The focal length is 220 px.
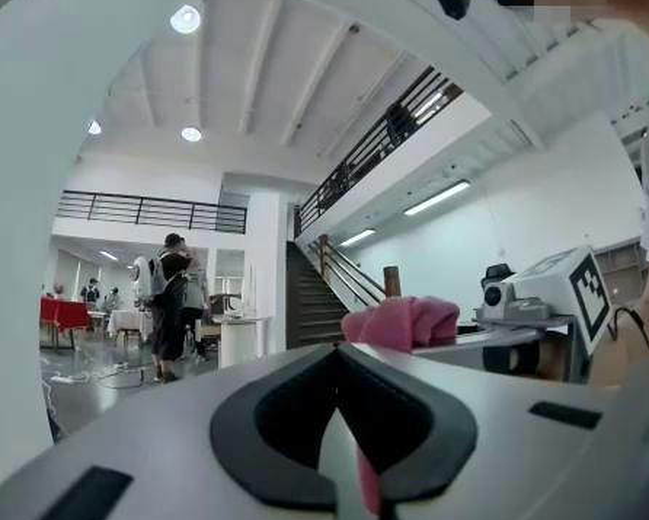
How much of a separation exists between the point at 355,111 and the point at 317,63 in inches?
65.05

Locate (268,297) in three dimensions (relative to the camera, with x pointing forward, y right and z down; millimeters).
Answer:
(2212, -572, 390)

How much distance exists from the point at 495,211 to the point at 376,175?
1739 mm

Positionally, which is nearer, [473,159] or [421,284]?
[473,159]

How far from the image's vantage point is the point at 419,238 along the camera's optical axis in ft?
12.228

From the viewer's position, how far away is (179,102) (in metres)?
4.257

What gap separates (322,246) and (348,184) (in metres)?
1.385

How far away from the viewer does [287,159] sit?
6694 millimetres

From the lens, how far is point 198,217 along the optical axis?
5378mm

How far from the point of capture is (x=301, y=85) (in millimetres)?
4507

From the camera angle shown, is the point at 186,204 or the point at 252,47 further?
the point at 186,204

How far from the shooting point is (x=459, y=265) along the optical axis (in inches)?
118.08

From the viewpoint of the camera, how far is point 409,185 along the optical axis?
8.920 feet

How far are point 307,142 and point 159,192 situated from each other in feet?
15.302

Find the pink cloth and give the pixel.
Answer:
(397,321)

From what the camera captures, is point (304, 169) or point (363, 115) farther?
point (304, 169)

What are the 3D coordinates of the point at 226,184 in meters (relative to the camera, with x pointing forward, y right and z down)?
(6.549, -3.196, -2.409)

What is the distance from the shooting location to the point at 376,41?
329.3 cm
